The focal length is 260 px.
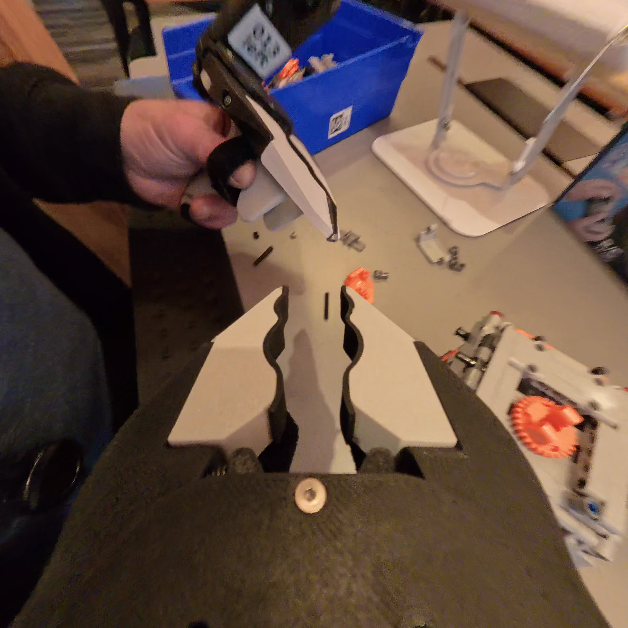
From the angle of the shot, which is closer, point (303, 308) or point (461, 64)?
point (303, 308)

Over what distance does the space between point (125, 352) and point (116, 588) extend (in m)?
0.245

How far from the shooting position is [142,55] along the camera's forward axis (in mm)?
1392

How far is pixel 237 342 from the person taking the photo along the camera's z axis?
0.303 feet

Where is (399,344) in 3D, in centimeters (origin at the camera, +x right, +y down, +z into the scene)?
(3.0, 1.1, 9.3)

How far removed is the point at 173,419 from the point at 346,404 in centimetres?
4.6

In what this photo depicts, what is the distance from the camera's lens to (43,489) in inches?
5.71

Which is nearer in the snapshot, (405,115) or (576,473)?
(576,473)

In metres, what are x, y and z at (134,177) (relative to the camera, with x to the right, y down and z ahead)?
(-0.147, -0.112, 0.216)

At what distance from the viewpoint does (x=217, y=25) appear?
0.187m

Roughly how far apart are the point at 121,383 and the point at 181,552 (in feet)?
0.753

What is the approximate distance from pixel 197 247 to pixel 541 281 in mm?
388

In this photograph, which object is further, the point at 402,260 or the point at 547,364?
the point at 402,260

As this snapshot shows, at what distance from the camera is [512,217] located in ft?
1.120

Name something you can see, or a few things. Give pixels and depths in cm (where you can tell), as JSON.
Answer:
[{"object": "blue parts bin", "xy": [340, 85], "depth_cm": 32.9}, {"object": "black perforated strip", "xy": [263, 256], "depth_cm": 30.2}, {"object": "grey-and-orange brick model", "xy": [543, 408], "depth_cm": 13.6}, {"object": "orange wedge plate", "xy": [360, 288]}, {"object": "short black axle", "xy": [326, 305], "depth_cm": 27.7}]

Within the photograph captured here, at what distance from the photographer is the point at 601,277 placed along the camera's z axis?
0.306 meters

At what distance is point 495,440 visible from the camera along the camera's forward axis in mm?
63

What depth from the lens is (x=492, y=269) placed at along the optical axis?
0.307 metres
